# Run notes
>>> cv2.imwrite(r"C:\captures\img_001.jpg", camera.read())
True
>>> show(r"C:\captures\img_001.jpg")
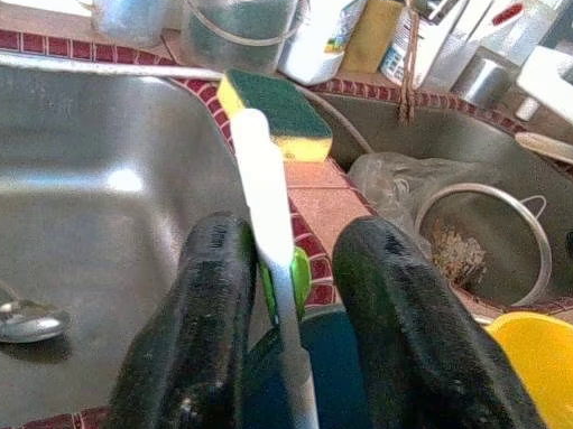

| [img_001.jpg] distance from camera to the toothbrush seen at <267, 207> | 9 cm |
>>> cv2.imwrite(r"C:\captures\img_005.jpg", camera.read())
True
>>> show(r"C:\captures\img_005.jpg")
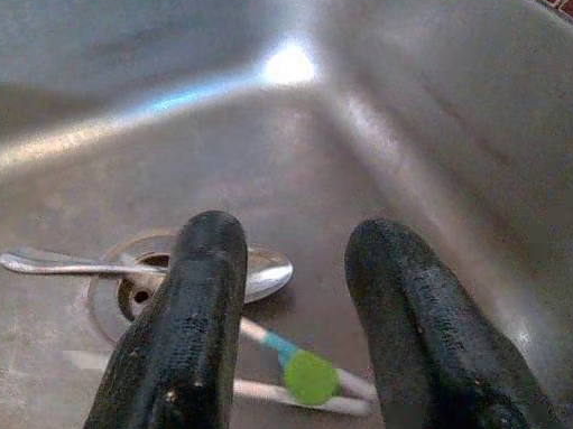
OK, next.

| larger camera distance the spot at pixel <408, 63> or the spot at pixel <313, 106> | the spot at pixel <313, 106> |
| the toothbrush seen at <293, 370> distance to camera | 25 cm |
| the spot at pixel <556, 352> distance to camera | 25 cm |
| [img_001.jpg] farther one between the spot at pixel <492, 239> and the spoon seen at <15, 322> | the spot at pixel <492, 239> |
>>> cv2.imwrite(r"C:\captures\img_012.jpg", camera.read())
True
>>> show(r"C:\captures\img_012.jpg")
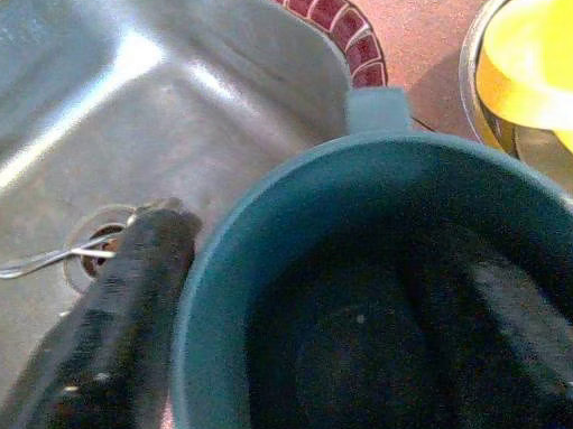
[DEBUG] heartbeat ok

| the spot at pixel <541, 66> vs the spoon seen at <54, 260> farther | the spoon seen at <54, 260> |
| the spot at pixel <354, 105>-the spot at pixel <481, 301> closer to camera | the spot at pixel <481, 301> |
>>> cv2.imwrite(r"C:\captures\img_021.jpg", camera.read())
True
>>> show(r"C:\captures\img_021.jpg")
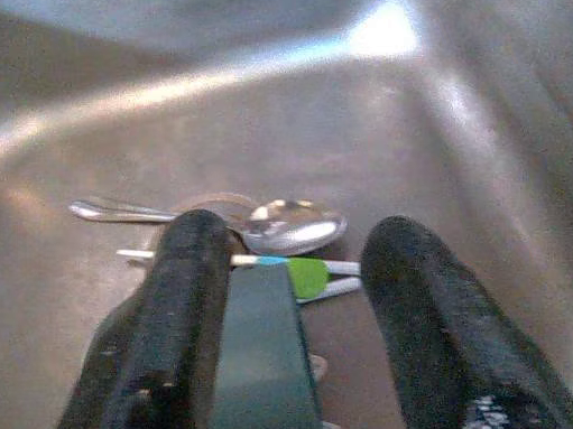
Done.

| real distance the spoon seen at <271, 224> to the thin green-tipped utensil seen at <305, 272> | 4 cm |
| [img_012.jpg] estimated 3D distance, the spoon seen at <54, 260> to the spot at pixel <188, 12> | 25 cm |
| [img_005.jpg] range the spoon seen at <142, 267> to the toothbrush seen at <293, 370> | 11 cm |
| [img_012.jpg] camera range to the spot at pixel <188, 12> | 36 cm |
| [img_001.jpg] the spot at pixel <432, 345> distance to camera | 6 cm |
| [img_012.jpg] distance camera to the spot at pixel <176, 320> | 7 cm |
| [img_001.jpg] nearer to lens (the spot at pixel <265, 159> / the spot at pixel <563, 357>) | the spot at pixel <265, 159> |
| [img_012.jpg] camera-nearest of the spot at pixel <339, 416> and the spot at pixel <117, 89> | the spot at pixel <339, 416> |
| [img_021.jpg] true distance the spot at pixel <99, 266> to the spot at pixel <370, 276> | 23 cm |
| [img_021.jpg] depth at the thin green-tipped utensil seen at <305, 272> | 25 cm |
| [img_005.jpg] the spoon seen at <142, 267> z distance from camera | 28 cm |
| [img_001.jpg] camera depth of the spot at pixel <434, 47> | 58 cm |
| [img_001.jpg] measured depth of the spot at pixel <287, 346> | 10 cm |
